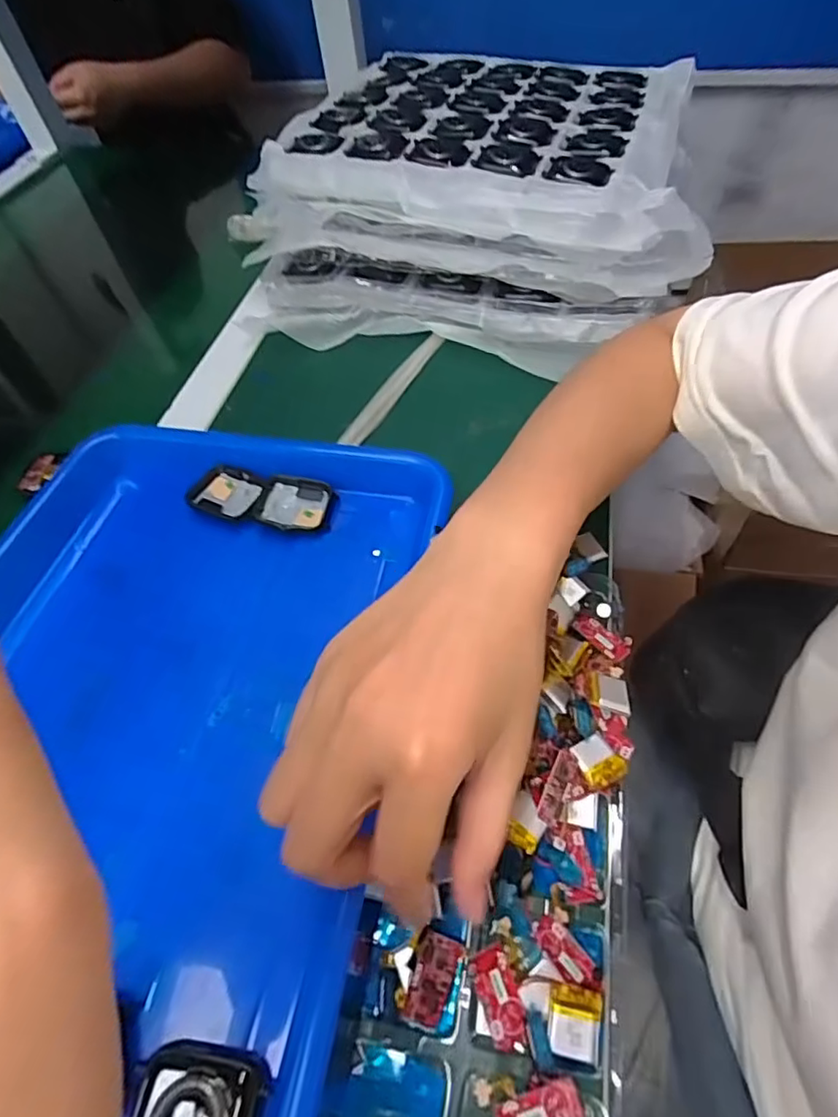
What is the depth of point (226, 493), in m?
0.358
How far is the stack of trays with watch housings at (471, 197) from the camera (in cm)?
49.7
